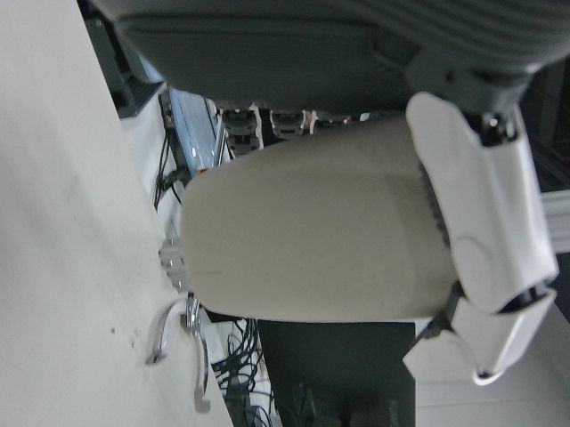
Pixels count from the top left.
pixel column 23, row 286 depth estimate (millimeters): 296
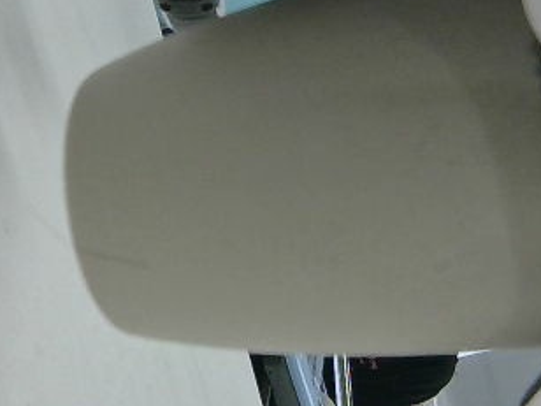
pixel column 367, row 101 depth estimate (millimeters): 108
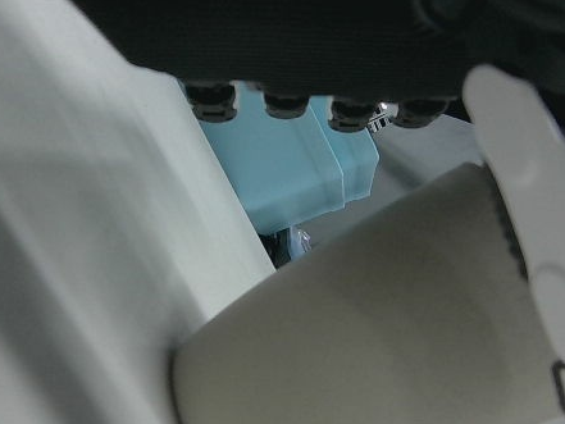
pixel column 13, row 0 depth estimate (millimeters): 191
